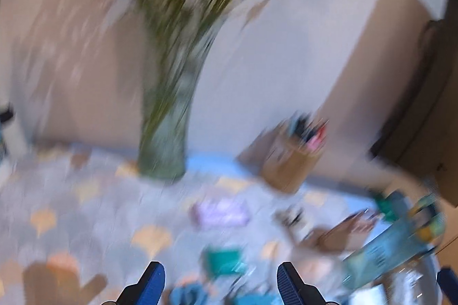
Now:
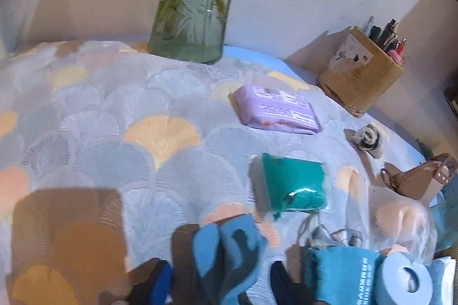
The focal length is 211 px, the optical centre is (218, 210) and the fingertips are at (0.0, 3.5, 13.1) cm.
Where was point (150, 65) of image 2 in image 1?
[141, 186]
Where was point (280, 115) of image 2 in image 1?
[219, 219]
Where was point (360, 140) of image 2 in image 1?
[283, 220]
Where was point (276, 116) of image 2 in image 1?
[216, 220]
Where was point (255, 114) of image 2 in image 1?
[202, 223]
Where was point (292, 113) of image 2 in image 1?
[227, 216]
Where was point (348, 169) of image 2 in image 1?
[272, 243]
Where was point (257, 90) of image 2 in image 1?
[206, 203]
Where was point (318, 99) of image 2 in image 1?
[255, 192]
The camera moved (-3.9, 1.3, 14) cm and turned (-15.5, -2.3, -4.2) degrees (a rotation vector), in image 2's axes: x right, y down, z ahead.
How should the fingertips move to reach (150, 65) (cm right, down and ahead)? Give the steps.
In image 1: (141, 186)
Lens distortion: too large to triangulate
Depth by eye ≈ 17.1 cm
Right of the camera ≈ -7.0 cm
Down from the camera ≈ -15.0 cm
From the fingertips = (right, down, depth) - fingertips = (-7.0, -15.0, 17.1) - (0.0, 3.5, 13.1) = (-7.0, -18.5, 4.0) cm
Between the fingers? no
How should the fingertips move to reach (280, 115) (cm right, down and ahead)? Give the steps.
In image 1: (219, 219)
Lens distortion: too large to triangulate
Depth by eye ≈ 16.4 cm
Right of the camera ≈ 5.3 cm
Down from the camera ≈ -8.2 cm
From the fingertips = (right, down, depth) - fingertips = (5.3, -8.2, 16.4) - (0.0, 3.5, 13.1) = (5.3, -11.7, 3.3) cm
Between the fingers? no
